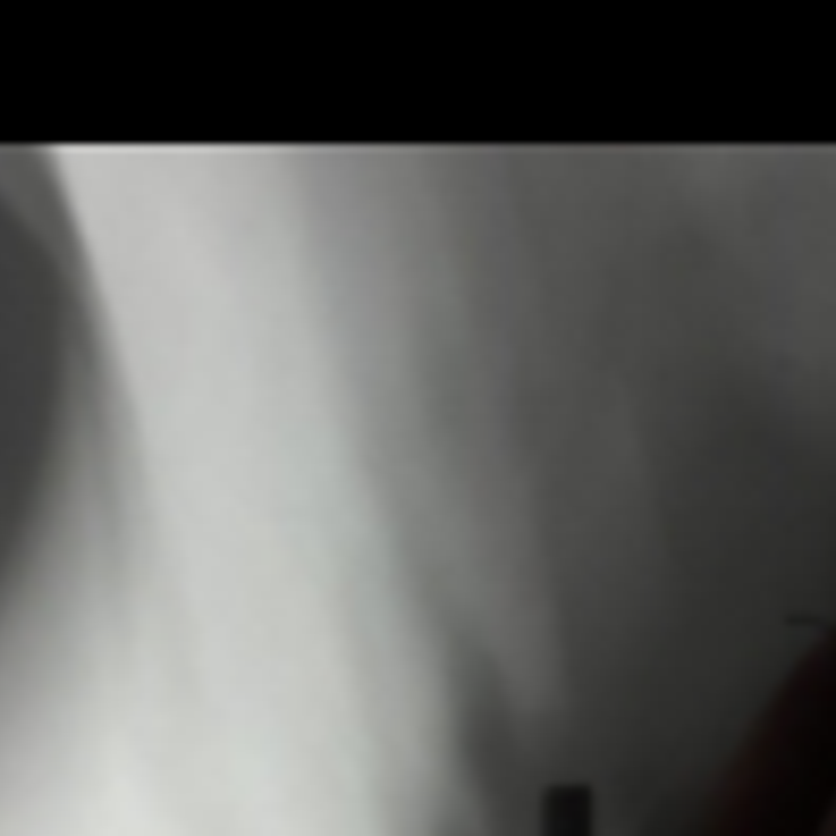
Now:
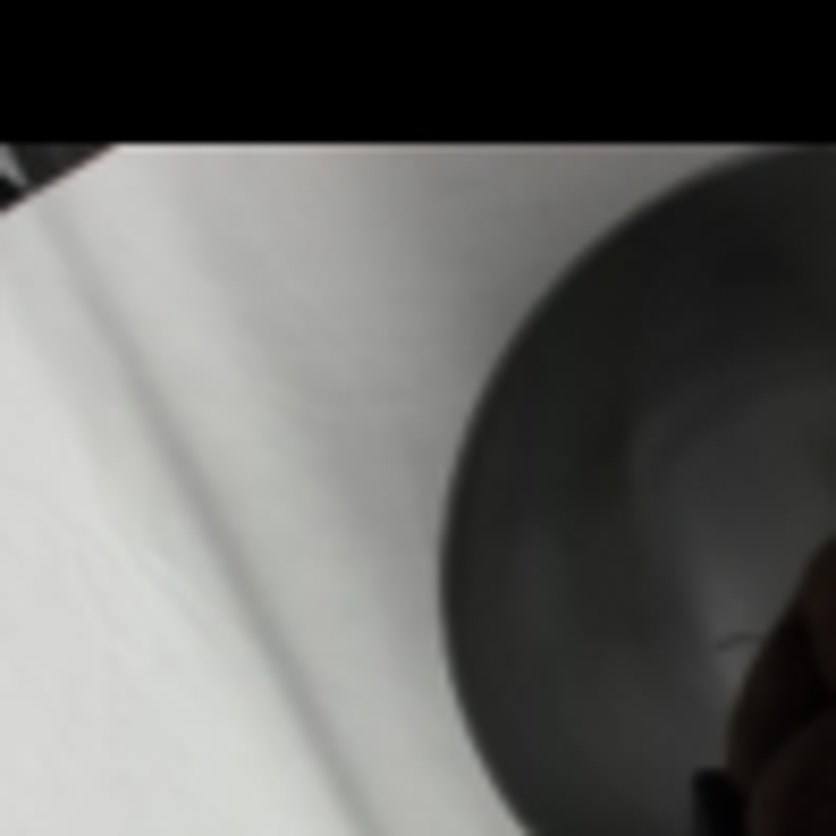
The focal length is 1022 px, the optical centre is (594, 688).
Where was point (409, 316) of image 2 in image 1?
out of view
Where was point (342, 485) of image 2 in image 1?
out of view
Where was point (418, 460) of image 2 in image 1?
out of view
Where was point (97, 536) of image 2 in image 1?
out of view
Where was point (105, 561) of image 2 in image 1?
out of view
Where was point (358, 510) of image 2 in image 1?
out of view
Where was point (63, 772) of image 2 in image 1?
out of view
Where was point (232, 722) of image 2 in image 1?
out of view
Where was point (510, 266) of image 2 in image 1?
out of view
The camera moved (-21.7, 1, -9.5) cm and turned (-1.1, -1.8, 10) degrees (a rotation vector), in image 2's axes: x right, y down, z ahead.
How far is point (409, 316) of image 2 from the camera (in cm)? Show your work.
Same point in image 1: out of view, so can't triangulate
Depth by eye ≈ 25.7 cm
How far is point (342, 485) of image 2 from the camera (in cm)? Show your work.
Same point in image 1: out of view, so can't triangulate
Depth by eye ≈ 26.6 cm
